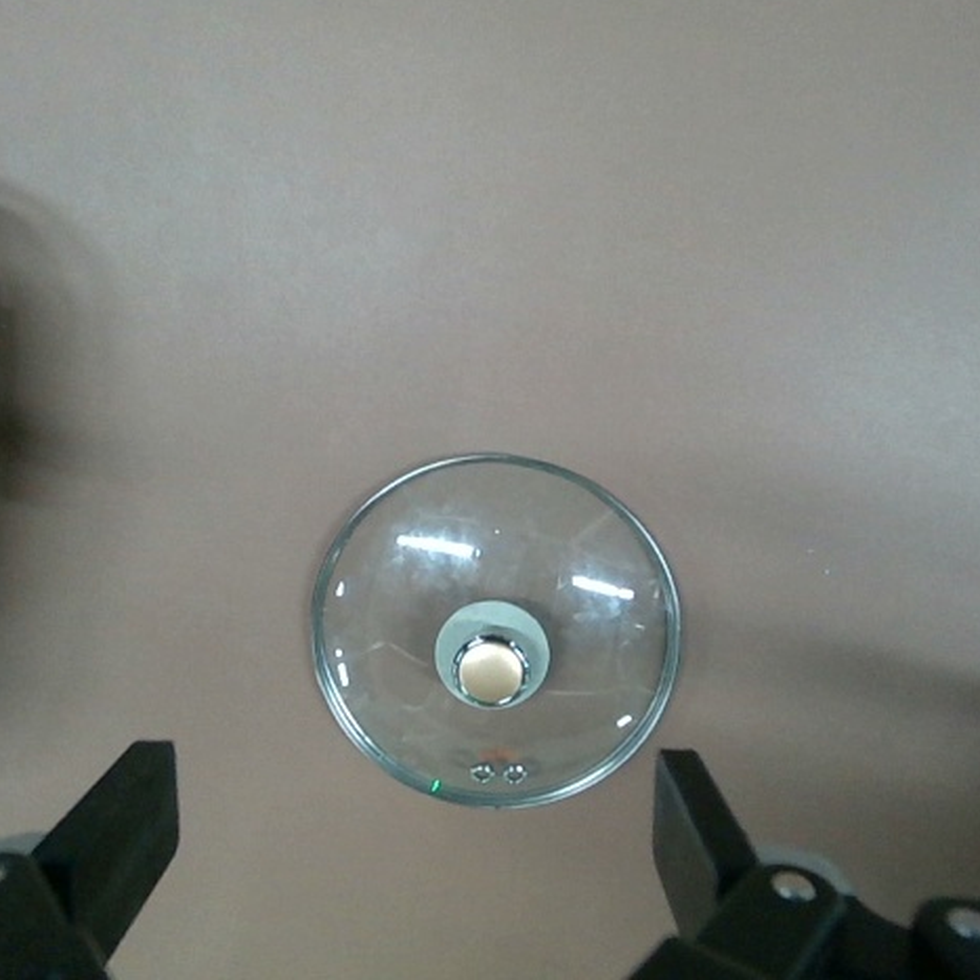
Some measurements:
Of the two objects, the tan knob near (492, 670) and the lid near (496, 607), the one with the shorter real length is the tan knob.
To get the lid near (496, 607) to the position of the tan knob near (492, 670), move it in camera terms 0.3 cm left, 3.3 cm down and 2.6 cm back.
